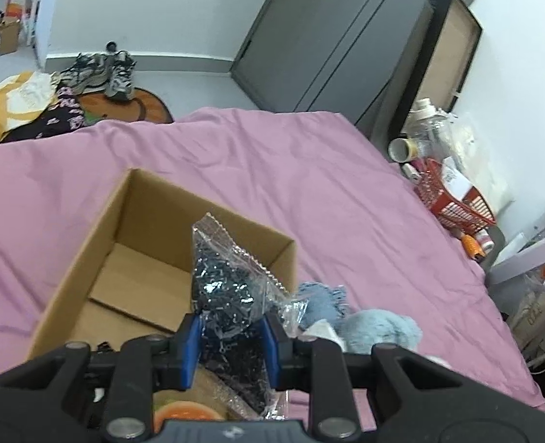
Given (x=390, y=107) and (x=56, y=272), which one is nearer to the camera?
(x=56, y=272)

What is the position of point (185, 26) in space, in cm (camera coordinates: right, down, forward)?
(-33.8, -80.9, 130.6)

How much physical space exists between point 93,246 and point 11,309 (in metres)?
0.102

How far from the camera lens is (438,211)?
2.271 ft

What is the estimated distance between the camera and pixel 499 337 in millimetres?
533

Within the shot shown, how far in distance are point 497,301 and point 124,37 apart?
1.612 metres

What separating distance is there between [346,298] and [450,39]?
79.3 centimetres

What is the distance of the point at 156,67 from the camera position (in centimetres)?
138.5

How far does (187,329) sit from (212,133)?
0.416m

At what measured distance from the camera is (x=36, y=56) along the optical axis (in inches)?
42.10

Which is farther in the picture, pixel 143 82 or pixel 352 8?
pixel 143 82

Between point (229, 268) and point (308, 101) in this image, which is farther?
point (308, 101)

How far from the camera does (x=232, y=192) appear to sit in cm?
44.5

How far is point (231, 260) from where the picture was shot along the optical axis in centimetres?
15.1

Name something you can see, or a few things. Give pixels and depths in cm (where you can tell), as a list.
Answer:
- plush toy [372,325]: 33.3 cm
- dark wardrobe [324,24]: 127.4 cm
- open cardboard box [76,281]

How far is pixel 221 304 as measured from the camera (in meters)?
0.142

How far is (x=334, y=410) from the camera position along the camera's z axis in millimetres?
66

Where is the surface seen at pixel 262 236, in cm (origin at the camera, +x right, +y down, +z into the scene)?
(-0.8, 1.3, 30.2)
